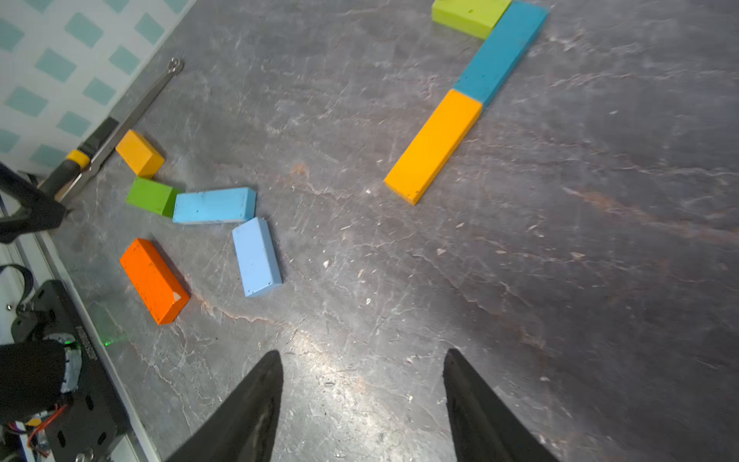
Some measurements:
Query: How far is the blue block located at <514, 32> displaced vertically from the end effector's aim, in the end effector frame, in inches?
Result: 4.9 in up.
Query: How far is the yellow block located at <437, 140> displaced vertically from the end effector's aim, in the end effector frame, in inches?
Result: 2.0 in up.
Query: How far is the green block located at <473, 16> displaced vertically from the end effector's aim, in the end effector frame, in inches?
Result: 5.4 in up.
